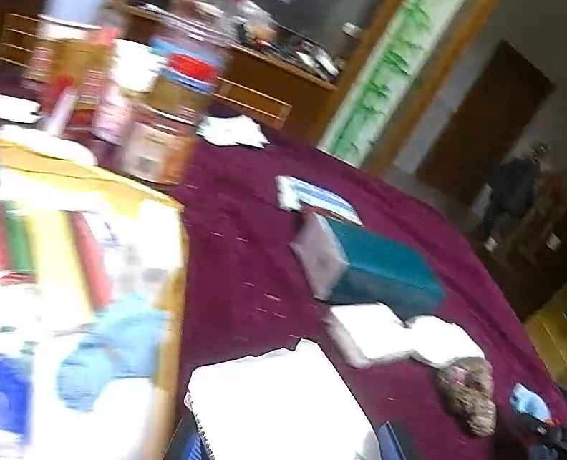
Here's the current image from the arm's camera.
Taking depth into account, the surface at (381,129) and the surface at (280,2) are 1.9 ft apart.
Looking through the camera, the surface at (368,167) is about 5.1 ft away.
Looking through the camera, the surface at (258,277) is about 1.3 ft away.
